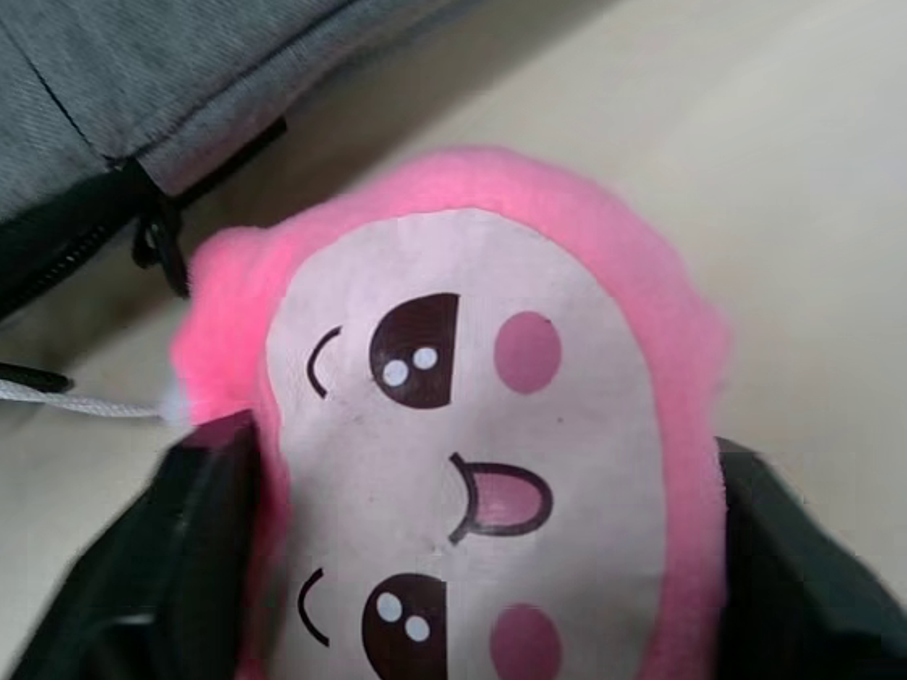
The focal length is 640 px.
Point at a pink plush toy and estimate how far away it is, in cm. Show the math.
Location: (474, 359)
Edge pixels: (264, 455), (715, 455)
Span in pixels = 715 − 264 = 451 px
Physical span ≈ 5.6 cm
Depth = focal length × physical span ÷ span in pixels = 640 × 5.6 ÷ 451 = 7.9 cm
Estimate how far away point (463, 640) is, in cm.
7.1
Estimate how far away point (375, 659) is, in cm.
7.5
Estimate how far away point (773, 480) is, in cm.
7.2
